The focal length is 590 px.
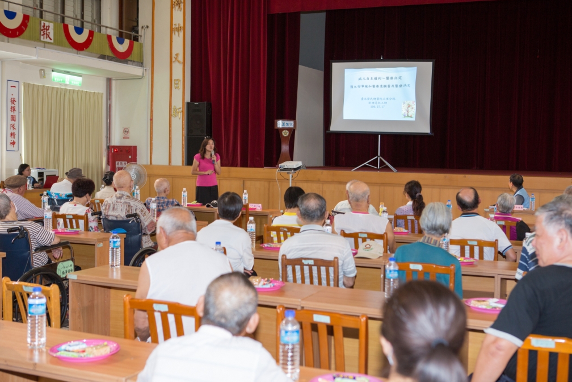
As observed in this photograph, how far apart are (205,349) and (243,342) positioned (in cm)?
11

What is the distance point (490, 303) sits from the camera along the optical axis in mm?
2849

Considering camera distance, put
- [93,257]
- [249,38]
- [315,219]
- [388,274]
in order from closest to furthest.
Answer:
1. [388,274]
2. [315,219]
3. [93,257]
4. [249,38]

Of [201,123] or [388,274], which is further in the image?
[201,123]

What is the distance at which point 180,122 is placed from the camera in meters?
11.4

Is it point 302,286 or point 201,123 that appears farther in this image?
point 201,123

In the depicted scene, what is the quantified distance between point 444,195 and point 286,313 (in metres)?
7.22

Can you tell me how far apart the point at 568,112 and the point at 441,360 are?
11046 mm

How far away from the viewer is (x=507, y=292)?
4.20 m

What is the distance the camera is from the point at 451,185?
8891 mm

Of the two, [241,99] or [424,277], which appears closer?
[424,277]

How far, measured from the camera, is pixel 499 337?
6.61 ft

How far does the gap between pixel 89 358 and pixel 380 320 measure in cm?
148

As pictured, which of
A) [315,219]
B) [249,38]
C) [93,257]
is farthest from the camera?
[249,38]

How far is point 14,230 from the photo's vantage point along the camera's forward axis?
14.0 feet

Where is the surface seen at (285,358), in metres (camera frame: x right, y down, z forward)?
(0.00, 0.61, 2.17)

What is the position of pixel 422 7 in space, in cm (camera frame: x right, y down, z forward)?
(266, -358, 1156)

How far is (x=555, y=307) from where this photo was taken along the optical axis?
2.07 meters

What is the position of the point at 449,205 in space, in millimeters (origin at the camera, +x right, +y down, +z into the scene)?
(2248, 199, 8166)

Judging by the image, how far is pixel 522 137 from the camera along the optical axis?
11229 millimetres

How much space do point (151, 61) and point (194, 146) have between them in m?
2.04

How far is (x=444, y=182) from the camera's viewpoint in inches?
352

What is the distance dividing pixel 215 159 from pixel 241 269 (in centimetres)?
430
